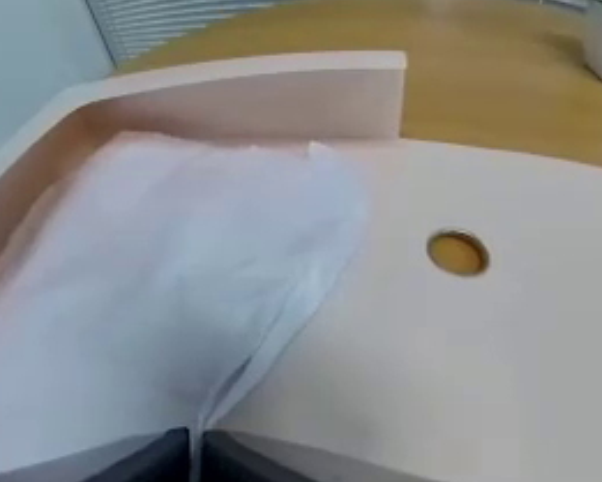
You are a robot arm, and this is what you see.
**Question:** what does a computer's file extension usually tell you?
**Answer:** it usually tells you what type of file it is.

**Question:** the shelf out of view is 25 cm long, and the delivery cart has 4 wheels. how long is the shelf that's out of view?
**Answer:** 25 cm long

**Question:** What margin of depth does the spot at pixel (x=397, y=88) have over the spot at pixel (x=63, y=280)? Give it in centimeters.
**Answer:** By about 3.9 centimeters.

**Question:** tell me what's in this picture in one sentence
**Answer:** a dark gripper is holding a thin, soft white sheet or cloth over a pale surface with a raised edge and a round hole, with a wood-coloured surface behind it.

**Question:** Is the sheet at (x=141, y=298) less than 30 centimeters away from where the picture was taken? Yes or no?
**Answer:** Yes

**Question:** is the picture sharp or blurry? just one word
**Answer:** blurry

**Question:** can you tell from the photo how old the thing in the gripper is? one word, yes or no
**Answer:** no

